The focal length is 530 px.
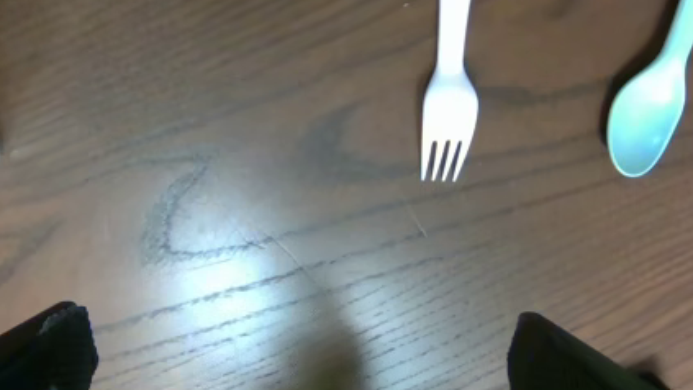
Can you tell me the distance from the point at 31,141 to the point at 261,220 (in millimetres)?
117

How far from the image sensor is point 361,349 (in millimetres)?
300

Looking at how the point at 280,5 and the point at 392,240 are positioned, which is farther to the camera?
the point at 392,240

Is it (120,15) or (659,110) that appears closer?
(120,15)

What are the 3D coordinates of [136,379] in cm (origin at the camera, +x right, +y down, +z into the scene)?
(-11.7, 10.2, 29.2)

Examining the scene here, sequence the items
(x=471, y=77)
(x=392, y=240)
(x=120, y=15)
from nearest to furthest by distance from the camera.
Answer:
(x=120, y=15) < (x=471, y=77) < (x=392, y=240)

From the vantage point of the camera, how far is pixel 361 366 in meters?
0.303

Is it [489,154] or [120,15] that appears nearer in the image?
[120,15]

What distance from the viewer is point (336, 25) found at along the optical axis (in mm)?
238

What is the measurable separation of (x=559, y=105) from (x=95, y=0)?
0.222 meters

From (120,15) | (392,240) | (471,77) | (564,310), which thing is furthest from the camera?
(564,310)

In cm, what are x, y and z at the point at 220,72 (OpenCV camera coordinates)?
(-5.9, -5.7, 24.0)

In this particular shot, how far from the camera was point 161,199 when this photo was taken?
25.7 cm

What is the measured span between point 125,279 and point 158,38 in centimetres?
12.5

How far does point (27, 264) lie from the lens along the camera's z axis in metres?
0.261

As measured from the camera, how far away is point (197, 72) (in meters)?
0.238

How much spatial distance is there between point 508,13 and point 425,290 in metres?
0.144

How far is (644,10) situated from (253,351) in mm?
257

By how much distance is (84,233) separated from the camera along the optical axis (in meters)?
0.259

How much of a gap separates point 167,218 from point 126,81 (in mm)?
71

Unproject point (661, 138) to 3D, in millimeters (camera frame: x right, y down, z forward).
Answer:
(148, -27, 264)

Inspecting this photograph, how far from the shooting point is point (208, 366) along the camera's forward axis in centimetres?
29.3

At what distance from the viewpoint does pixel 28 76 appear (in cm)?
22.9
